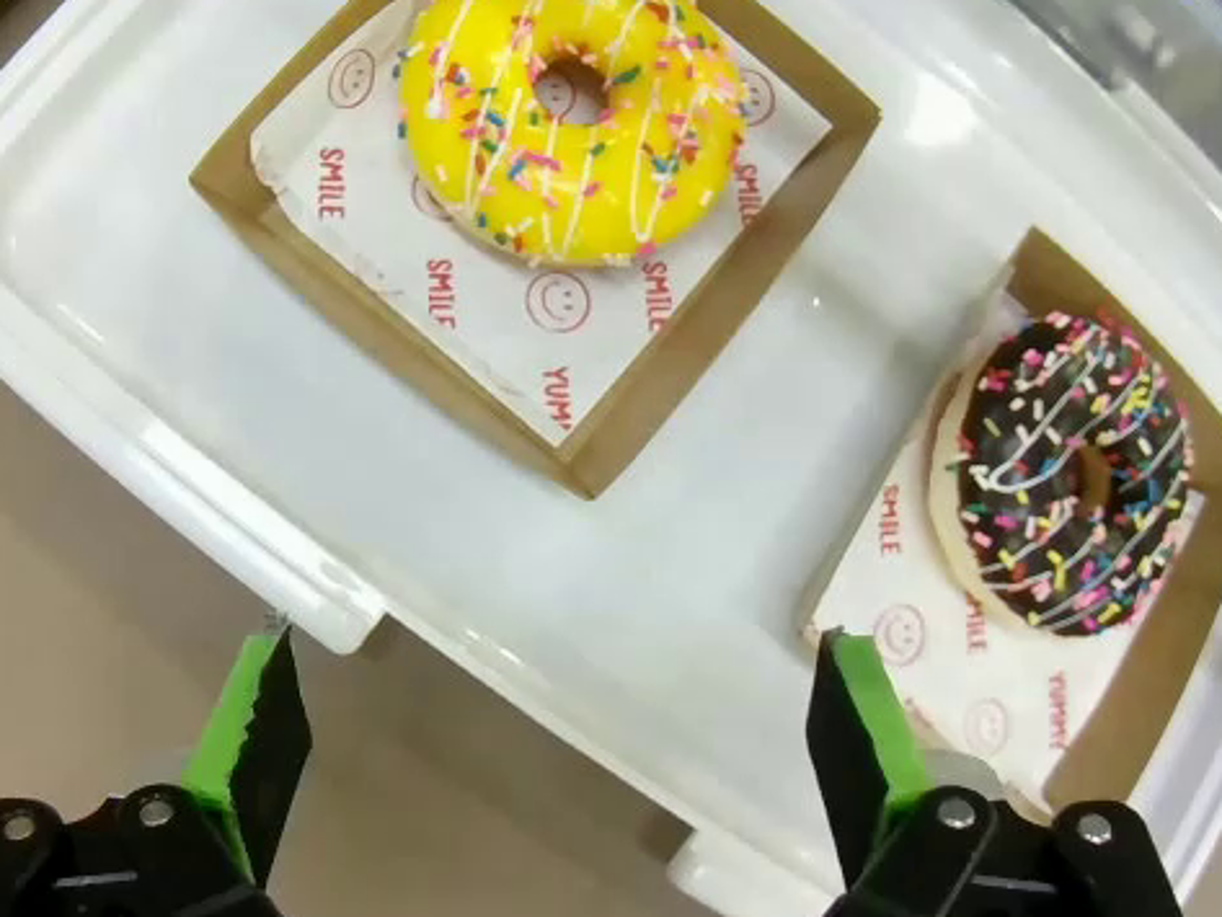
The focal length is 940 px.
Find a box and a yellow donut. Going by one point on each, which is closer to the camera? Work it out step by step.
Box: at (670, 365), depth ≈ 25.1 cm
Yellow donut: at (567, 195), depth ≈ 22.8 cm
Comparison: 22.8 < 25.1
Closer to the camera: yellow donut
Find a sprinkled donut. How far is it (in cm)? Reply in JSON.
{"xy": [1065, 455], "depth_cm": 23.7}
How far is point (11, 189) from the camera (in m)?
0.238
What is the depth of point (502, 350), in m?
0.255
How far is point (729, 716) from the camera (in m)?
0.250
